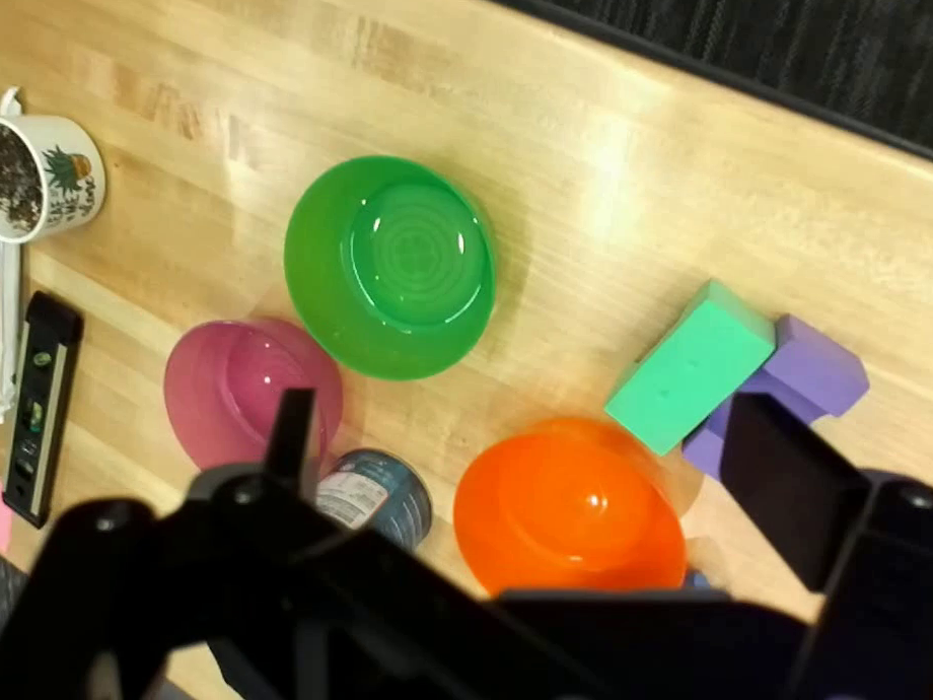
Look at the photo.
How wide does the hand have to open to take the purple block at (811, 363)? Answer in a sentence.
For the purple block at (811, 363), the width is 40 mm.
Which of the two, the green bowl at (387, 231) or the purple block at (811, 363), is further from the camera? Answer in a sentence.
Of the green bowl at (387, 231) and the purple block at (811, 363), the one farther from the camera is the green bowl.
